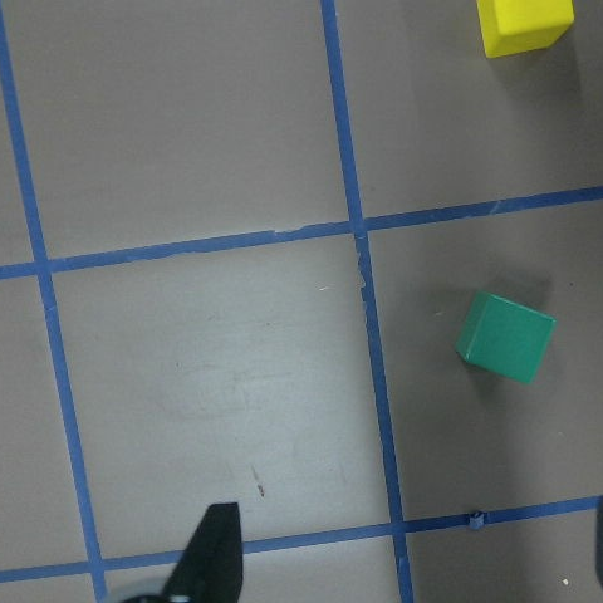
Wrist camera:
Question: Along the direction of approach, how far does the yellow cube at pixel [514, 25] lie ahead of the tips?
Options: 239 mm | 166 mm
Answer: 239 mm

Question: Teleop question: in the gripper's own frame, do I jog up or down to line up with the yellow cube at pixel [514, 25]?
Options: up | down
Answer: up

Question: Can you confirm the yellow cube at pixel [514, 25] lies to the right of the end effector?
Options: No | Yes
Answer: Yes

